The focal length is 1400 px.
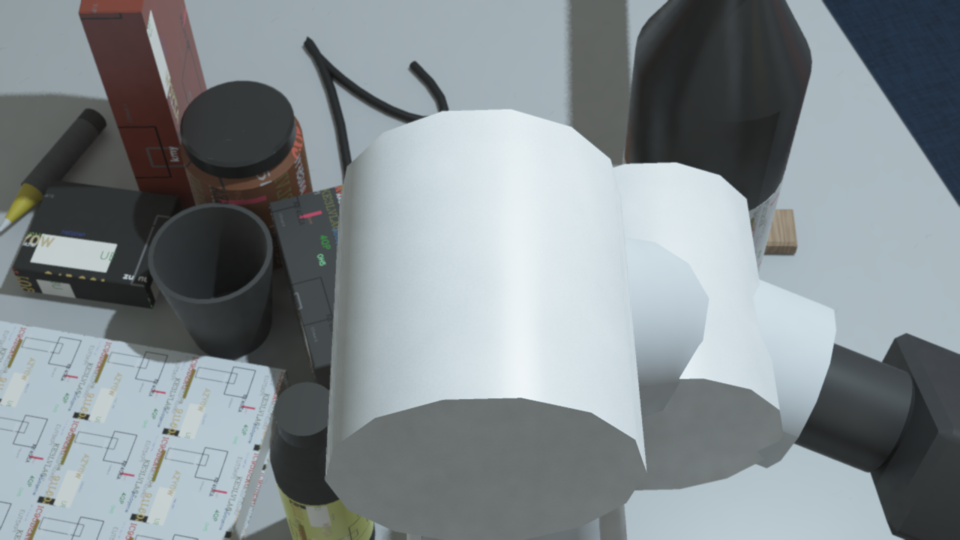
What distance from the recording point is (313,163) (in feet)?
3.164

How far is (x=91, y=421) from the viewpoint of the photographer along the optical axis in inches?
32.36

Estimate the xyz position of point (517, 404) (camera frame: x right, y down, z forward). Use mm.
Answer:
(11, 39, 409)

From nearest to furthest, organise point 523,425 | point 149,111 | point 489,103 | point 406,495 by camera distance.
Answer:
point 523,425
point 406,495
point 149,111
point 489,103

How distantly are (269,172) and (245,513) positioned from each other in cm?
20.1

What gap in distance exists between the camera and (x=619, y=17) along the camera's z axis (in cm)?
104.0

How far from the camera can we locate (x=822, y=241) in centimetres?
92.1

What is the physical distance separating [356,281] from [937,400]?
11.13 inches

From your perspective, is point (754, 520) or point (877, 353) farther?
point (877, 353)

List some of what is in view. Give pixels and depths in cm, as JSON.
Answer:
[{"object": "box", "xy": [94, 244], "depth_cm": 89.5}]

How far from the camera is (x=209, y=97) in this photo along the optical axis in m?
0.851

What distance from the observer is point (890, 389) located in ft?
2.012

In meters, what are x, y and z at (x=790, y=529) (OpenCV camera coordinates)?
(0.178, 0.149, 0.805)

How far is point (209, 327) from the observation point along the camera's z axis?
32.82 inches

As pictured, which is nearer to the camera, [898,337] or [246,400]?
[898,337]

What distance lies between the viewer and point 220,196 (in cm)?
84.3

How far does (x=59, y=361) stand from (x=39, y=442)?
0.179 feet

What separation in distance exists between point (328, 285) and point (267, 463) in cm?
11.5
